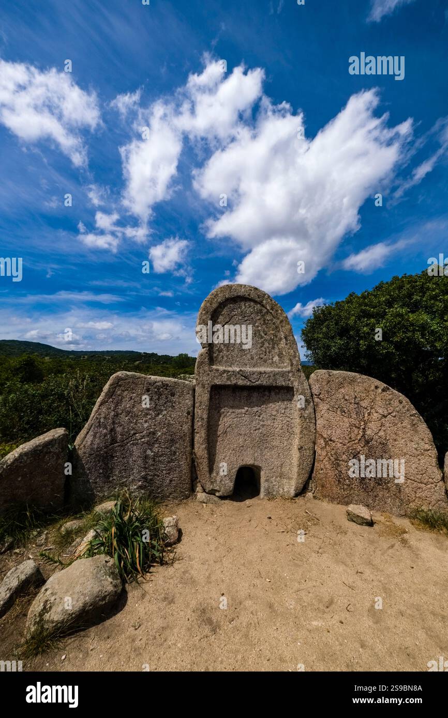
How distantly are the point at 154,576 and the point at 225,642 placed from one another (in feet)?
3.78

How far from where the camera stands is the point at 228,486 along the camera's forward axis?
205 inches

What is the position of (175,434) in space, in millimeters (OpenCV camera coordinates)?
(-866, 1348, 5113)

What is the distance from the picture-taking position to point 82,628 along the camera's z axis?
112 inches

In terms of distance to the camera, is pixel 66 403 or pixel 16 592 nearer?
pixel 16 592

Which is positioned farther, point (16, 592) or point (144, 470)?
point (144, 470)

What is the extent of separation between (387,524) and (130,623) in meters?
3.94

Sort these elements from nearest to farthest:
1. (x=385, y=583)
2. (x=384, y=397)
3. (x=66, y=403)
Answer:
1. (x=385, y=583)
2. (x=384, y=397)
3. (x=66, y=403)

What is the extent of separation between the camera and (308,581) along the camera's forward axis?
3504 millimetres

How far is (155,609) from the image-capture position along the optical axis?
310cm

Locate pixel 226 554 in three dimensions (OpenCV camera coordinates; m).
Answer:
(0.03, 2.70, 3.94)

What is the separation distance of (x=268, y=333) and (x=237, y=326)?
611 mm

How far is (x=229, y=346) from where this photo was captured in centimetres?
534

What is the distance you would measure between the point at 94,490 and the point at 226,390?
2.79m

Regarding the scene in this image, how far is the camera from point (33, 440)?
4.41 meters

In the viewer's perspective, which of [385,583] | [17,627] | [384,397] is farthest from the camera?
[384,397]

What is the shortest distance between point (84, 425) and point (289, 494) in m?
4.22

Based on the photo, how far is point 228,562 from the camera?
12.4 feet

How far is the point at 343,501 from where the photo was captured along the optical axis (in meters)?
5.08

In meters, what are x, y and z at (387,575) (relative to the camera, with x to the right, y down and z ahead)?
(2.07, 2.74, 3.62)

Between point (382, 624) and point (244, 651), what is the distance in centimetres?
150

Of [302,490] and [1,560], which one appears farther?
[302,490]

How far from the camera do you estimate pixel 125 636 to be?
282 centimetres
